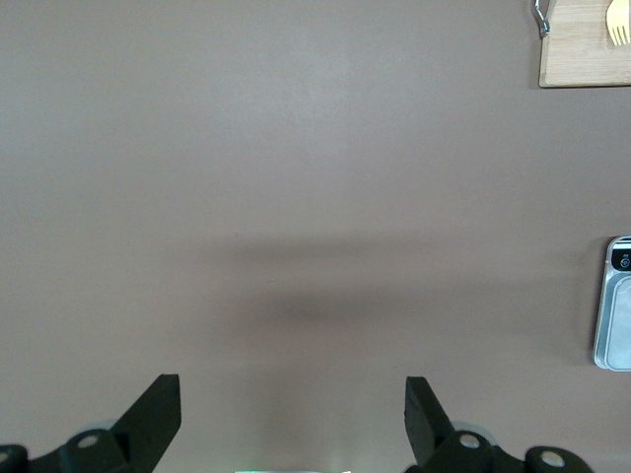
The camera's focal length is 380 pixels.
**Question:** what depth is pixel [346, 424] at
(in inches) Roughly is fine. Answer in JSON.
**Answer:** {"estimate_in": 24}

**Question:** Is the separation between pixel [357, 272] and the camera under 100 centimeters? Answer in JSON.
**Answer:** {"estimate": true}

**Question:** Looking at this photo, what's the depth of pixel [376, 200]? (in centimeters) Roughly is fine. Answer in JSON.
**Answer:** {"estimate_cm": 53}

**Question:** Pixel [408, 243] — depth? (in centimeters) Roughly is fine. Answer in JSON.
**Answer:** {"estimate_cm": 54}

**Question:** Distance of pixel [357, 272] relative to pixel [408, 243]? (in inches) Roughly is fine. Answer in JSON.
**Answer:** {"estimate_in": 3}

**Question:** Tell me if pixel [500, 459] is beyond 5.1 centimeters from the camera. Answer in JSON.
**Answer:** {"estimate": true}

